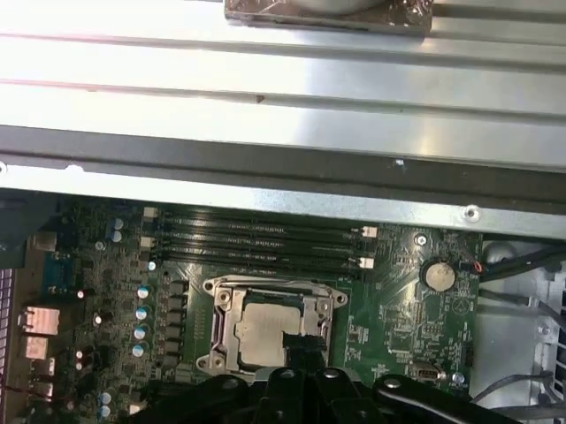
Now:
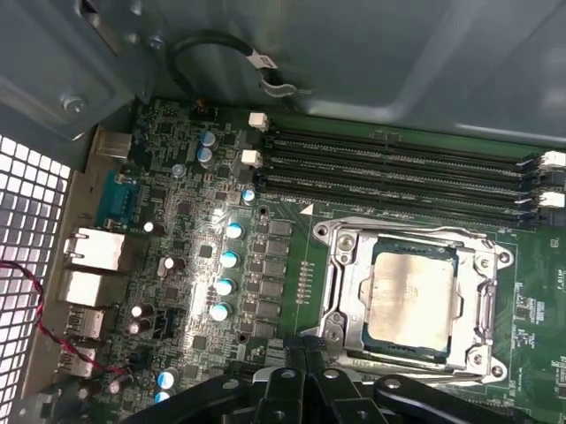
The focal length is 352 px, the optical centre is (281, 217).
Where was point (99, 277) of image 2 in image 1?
[46, 339]
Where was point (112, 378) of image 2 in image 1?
[67, 401]
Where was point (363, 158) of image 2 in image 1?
[237, 230]
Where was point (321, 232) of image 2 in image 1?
[208, 288]
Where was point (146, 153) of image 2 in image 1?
[73, 236]
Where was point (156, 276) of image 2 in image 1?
[93, 325]
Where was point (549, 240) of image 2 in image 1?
[375, 284]
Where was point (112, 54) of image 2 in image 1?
[22, 210]
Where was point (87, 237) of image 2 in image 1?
[33, 313]
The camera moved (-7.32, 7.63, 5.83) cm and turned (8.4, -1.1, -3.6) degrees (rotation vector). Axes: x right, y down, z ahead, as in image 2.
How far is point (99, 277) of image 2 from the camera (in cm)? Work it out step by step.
In image 1: (46, 339)
Lens distortion: small
Corrected for the turn = (46, 339) rotated by (-8.4, 1.1, 3.6) degrees = (33, 382)
Parallax in y = 382 − 277 = 105 px
Pixels from centre = 382 − 217 = 165 px
Depth = (focal length × move down − pixels from centre × move ahead) ÷ parallax = (352 × 7.63 − 165 × 5.83) ÷ 105 = (2685.76 − 961.95) ÷ 105 = 1723.81 ÷ 105 = 16.4 cm
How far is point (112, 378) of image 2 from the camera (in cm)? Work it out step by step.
In image 1: (67, 401)
Lens distortion: small
Corrected for the turn = (67, 401) rotated by (-8.4, 1.1, 3.6) degrees = (44, 454)
Parallax in y = 454 − 378 = 76 px
Pixels from centre = 454 − 217 = 237 px
Depth = (focal length × move down − pixels from centre × move ahead) ÷ parallax = (352 × 7.63 − 237 × 5.83) ÷ 76 = (2685.76 − 1381.71) ÷ 76 = 1304.05 ÷ 76 = 17.2 cm
